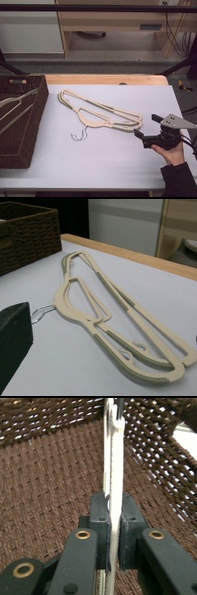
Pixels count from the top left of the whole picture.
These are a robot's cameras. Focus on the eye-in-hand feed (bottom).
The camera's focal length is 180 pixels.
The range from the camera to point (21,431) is 26.2 centimetres.
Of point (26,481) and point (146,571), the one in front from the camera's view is point (146,571).
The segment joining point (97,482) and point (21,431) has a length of 13.9 centimetres.
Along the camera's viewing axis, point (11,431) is 25.4 centimetres out.
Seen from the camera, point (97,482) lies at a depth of 25.2 centimetres.
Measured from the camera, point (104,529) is 7.8 centimetres away.
